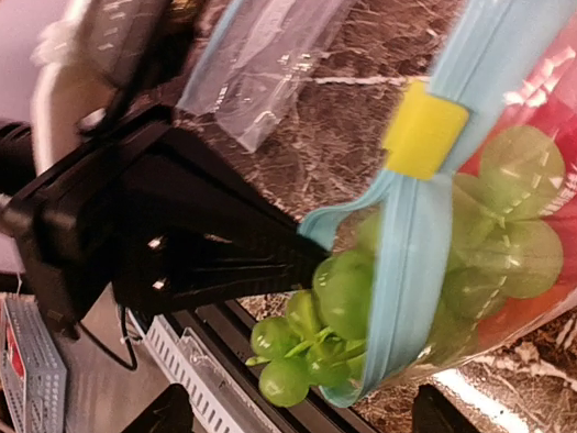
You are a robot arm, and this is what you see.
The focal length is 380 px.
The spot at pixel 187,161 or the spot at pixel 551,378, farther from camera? The spot at pixel 551,378.
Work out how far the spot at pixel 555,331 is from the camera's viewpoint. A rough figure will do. 160 mm.
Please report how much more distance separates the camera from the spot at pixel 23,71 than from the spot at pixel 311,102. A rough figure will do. 146 mm.
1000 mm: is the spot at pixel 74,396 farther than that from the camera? No.
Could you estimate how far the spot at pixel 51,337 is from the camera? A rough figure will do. 602 mm.
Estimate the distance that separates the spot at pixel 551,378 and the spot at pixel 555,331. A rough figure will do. 27 mm.
